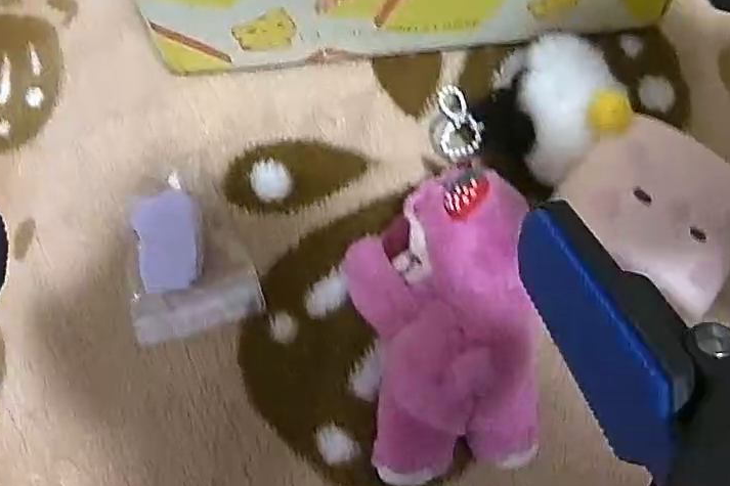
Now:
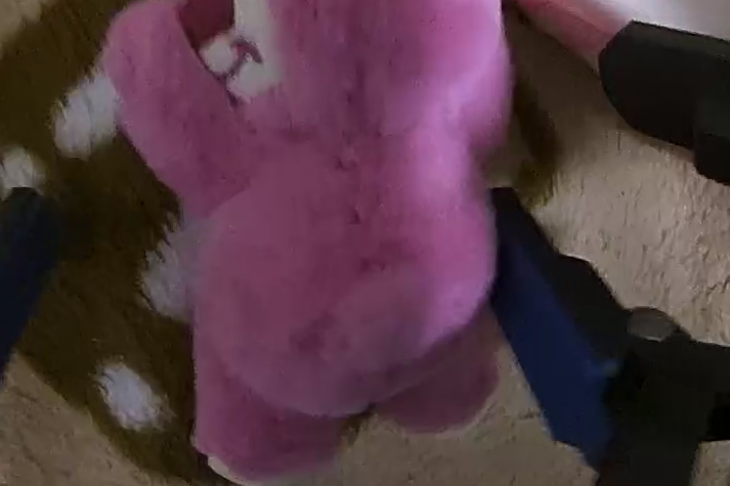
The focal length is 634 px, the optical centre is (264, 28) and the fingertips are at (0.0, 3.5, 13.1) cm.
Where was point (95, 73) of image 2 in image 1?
[332, 274]
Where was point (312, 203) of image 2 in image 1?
[443, 324]
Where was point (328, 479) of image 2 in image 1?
out of view
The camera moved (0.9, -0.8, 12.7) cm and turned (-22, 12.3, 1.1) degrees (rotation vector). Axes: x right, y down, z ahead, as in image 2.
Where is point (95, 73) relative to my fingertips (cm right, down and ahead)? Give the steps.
Same point in image 1: (332, 274)
Lens distortion: too large to triangulate
Depth ≈ 12.9 cm
Right of the camera = (x - centre x) · depth / focal length = (95 - 264) · 12.9 / 634 = -3.4 cm
Down from the camera = (y - centre y) · depth / focal length = (73 - 28) · 12.9 / 634 = 0.9 cm
Offset = (right, down, depth) - fingertips = (-3.4, 0.9, 12.9) - (0.0, 3.5, 13.1) = (-3.4, -2.6, -0.2) cm
Between the fingers? no
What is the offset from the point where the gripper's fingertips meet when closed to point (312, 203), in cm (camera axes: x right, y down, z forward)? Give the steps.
Same point in image 1: (443, 324)
Lens distortion: too large to triangulate
Depth ≈ 9.1 cm
Right of the camera = (x - centre x) · depth / focal length = (312 - 264) · 9.1 / 634 = 0.7 cm
Down from the camera = (y - centre y) · depth / focal length = (203 - 28) · 9.1 / 634 = 2.5 cm
Offset = (right, down, depth) - fingertips = (0.7, 2.5, 9.1) - (0.0, 3.5, 13.1) = (0.7, -1.0, -4.0) cm
Between the fingers? no
